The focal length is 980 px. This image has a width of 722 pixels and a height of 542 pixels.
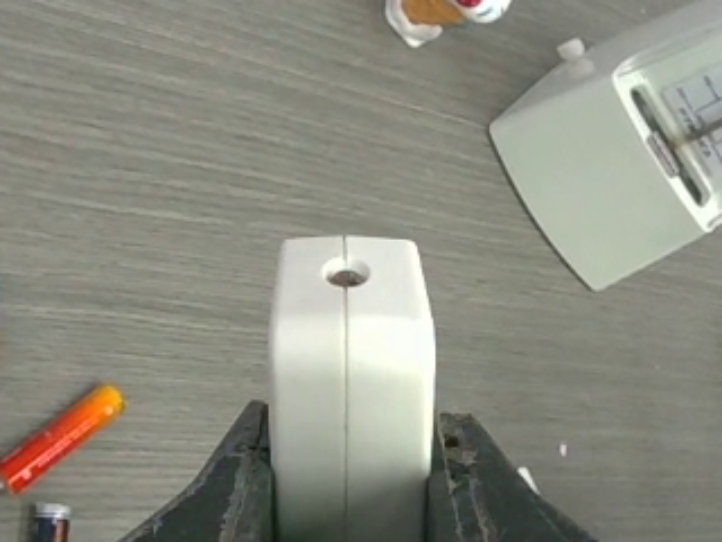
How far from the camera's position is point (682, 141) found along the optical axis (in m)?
0.402

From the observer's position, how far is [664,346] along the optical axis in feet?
1.555

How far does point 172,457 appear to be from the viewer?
31.2 cm

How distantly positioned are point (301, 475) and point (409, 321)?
2.2cm

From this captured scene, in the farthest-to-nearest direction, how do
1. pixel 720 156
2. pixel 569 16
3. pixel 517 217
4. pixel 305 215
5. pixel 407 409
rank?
pixel 569 16 → pixel 517 217 → pixel 720 156 → pixel 305 215 → pixel 407 409

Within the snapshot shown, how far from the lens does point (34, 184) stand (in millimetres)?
310

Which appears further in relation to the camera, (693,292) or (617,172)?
(693,292)

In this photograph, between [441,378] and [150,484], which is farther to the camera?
[441,378]

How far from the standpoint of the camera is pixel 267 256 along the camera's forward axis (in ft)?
1.159

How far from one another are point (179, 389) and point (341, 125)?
0.428 feet

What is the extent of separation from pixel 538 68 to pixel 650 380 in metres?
0.159

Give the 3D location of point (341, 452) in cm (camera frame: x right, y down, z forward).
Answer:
(-0.2, 2.2, 11.5)

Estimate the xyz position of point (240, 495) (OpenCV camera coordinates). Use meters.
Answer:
(-0.014, 0.026, 0.111)

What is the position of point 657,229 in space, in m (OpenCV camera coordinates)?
(0.127, -0.018, 0.413)

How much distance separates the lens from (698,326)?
1.624 feet

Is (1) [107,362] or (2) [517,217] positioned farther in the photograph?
(2) [517,217]

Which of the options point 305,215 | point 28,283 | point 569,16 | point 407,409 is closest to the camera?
point 407,409

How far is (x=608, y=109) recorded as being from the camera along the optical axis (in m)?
0.399

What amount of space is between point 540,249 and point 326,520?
335mm

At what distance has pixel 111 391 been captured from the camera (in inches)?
11.68

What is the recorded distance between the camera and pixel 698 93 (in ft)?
1.280

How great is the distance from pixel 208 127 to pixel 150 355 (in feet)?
0.288

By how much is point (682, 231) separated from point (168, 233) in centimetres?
21.4
